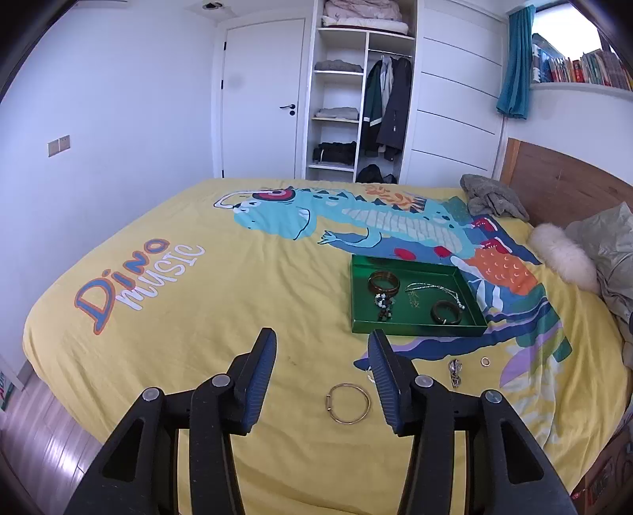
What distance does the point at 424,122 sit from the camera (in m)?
1.341

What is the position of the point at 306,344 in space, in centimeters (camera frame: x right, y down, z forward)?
(-2.8, 13.2, 41.8)

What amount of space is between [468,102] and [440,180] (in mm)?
661

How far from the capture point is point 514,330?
1.408 ft

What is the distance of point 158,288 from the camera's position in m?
0.483

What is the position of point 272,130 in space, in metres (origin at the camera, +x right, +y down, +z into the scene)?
(-0.474, -1.343, 2.045)

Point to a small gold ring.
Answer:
[485,361]

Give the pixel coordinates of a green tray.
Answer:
(358, 293)

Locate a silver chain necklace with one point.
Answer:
(433, 287)

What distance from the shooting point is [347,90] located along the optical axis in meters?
1.720

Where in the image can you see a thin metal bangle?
(348, 403)

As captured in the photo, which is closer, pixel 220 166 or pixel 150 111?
pixel 150 111

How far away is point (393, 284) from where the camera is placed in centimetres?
56.5

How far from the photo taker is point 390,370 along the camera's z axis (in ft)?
0.279

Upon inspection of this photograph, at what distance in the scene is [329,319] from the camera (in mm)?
470

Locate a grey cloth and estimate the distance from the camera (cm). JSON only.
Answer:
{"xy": [493, 195], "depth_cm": 83.7}

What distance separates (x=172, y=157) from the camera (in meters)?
1.691

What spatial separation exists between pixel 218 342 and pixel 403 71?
1902mm

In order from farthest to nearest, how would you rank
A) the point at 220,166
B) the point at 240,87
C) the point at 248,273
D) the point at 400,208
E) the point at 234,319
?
the point at 220,166 → the point at 240,87 → the point at 400,208 → the point at 248,273 → the point at 234,319

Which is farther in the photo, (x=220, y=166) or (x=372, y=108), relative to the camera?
(x=220, y=166)

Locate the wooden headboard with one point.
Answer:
[561, 182]

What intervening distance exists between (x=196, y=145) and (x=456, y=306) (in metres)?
2.501

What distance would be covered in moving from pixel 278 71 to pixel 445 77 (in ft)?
4.828
